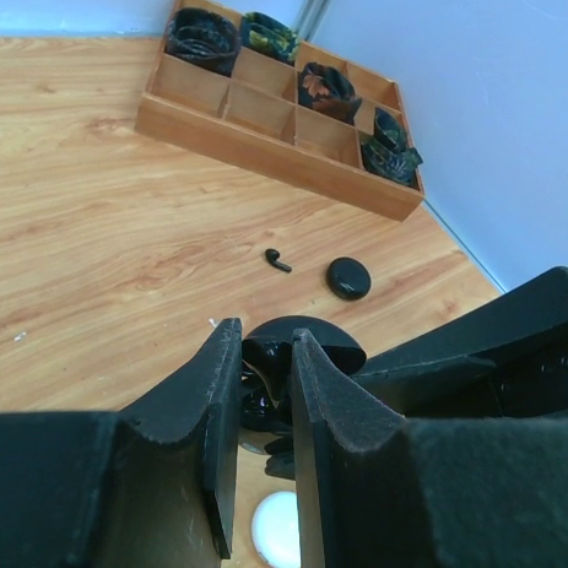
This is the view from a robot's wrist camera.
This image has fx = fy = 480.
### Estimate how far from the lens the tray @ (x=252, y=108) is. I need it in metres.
About 0.589 m.

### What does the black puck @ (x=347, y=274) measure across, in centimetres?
4.7 cm or so.

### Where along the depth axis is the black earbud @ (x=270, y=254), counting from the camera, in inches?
It's 19.1 in away.

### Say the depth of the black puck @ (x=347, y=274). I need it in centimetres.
49.7 cm.

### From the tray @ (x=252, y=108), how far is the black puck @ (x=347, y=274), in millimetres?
It's about 247 mm.

